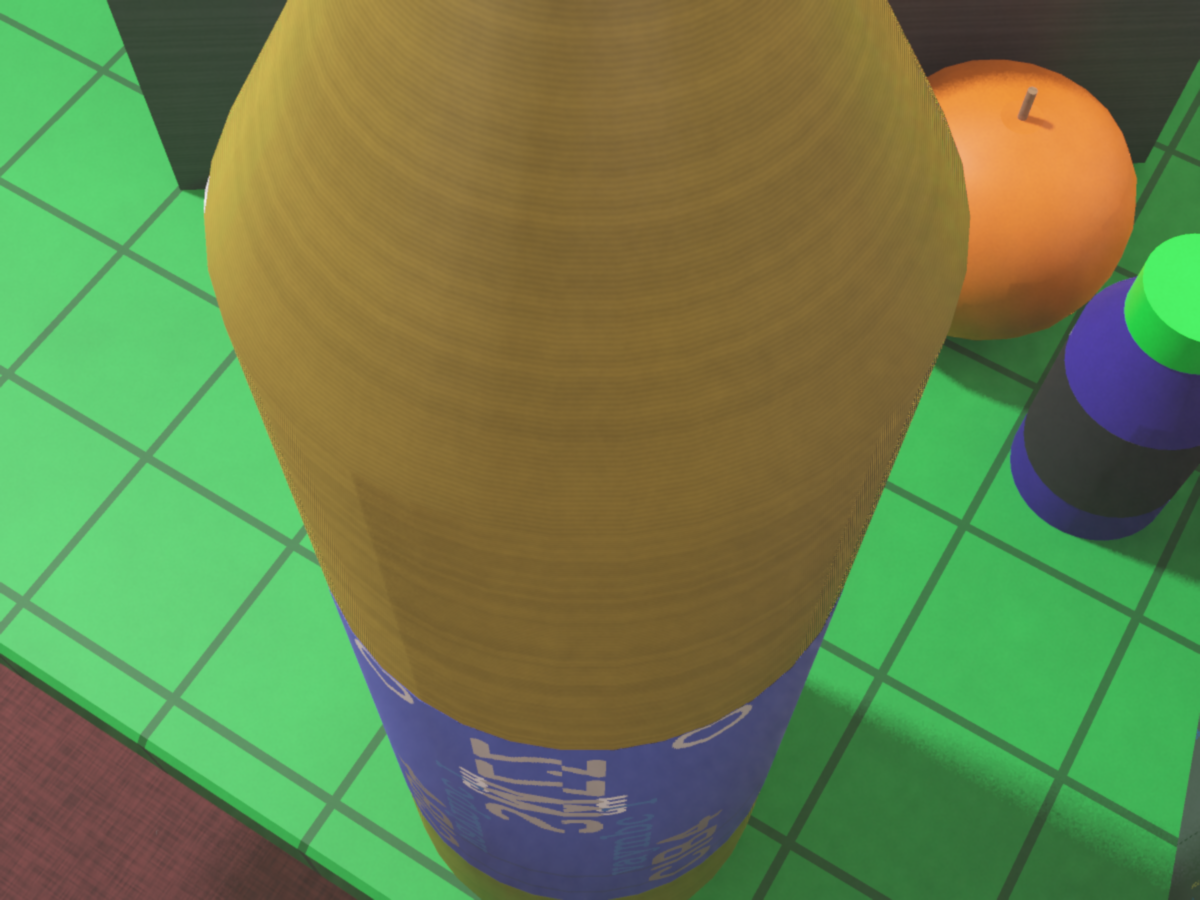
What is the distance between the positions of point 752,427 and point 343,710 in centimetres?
25.8

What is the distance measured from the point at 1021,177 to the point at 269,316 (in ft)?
0.886

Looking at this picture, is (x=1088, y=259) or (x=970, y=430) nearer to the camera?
(x=1088, y=259)

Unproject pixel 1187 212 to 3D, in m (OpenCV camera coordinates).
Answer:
(0.181, -0.073, 0.459)

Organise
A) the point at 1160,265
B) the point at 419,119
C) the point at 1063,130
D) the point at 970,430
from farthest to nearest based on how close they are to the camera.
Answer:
the point at 970,430 → the point at 1063,130 → the point at 1160,265 → the point at 419,119

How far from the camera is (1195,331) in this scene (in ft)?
1.089

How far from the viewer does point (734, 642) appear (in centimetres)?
19.3

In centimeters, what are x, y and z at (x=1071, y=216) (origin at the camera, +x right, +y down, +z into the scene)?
(12.0, -6.0, 38.1)

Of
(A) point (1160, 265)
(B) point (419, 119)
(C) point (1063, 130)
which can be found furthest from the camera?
(C) point (1063, 130)

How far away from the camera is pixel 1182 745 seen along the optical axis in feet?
1.251

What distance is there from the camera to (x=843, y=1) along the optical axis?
0.137 m

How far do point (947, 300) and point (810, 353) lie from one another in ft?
0.079

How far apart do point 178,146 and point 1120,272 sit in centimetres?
28.3

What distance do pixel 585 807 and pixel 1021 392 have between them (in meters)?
0.230

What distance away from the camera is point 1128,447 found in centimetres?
36.3

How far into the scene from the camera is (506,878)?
31.8cm

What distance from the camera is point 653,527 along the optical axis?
0.500ft

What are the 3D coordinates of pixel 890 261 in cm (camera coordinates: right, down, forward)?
(2.9, -1.9, 15.1)

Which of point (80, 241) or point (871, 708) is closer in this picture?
point (871, 708)

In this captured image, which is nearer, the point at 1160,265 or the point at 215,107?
the point at 1160,265

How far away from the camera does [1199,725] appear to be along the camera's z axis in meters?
0.381

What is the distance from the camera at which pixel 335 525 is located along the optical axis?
17.9 centimetres

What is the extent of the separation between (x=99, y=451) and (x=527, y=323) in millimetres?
309
